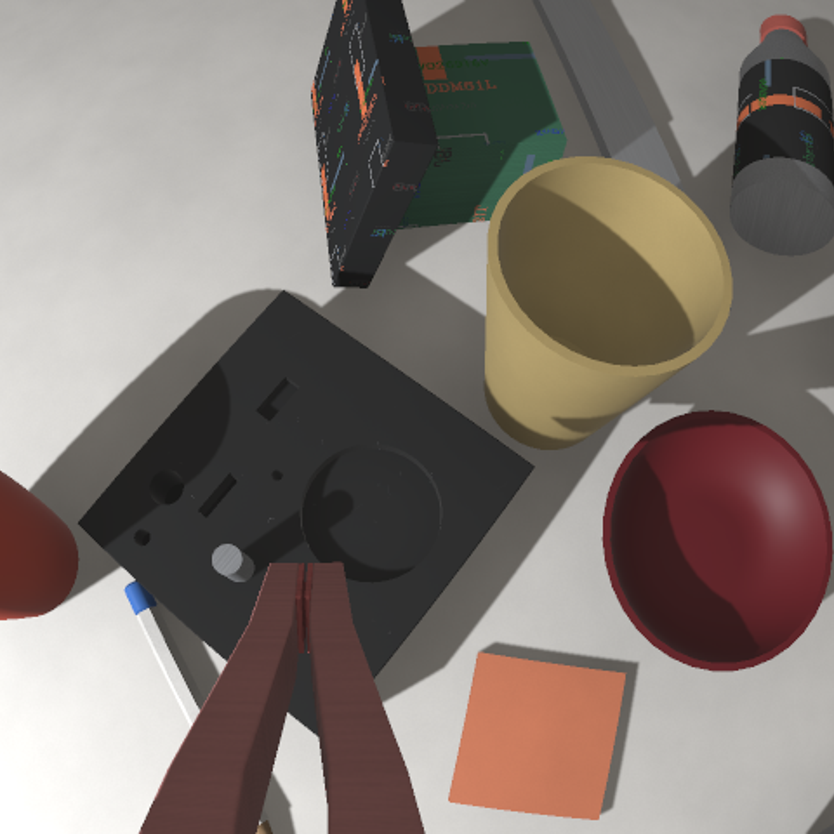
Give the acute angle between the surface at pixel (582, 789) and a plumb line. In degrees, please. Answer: 90
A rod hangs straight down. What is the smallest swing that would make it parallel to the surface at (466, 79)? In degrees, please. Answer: 90
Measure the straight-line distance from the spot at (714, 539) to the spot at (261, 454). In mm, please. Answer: 183
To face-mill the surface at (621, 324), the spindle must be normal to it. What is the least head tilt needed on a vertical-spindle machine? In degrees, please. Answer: 84
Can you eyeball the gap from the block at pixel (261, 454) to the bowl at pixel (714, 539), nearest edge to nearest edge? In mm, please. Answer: 30
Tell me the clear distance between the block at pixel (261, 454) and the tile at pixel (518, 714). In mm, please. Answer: 25
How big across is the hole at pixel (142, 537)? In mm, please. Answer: 6
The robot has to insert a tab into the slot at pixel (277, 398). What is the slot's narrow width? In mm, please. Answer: 7
